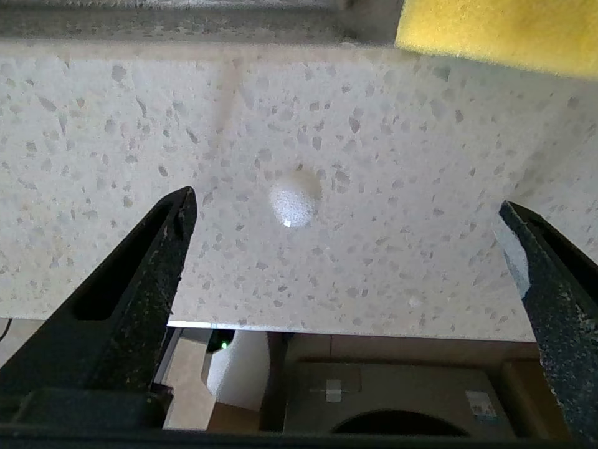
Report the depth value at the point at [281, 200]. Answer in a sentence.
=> The depth of the point at [281, 200] is 5.5 inches.
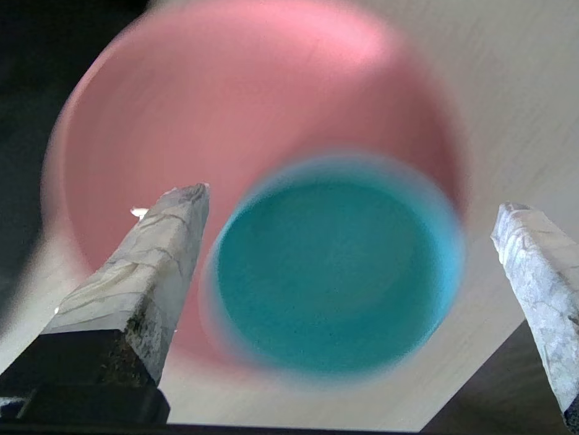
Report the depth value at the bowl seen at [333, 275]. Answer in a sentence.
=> The depth of the bowl seen at [333, 275] is 9.2 inches.
